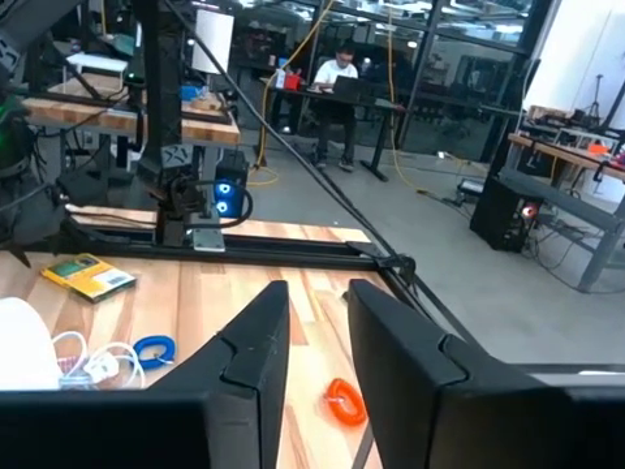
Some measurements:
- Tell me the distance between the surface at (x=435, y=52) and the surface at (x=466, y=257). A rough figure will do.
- about 2.7m
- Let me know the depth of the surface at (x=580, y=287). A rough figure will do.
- about 3.0m
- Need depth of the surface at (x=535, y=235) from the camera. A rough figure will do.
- about 3.5m
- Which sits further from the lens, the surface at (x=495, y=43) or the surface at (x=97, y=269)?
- the surface at (x=495, y=43)
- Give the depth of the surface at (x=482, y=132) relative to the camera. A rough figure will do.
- about 5.2m
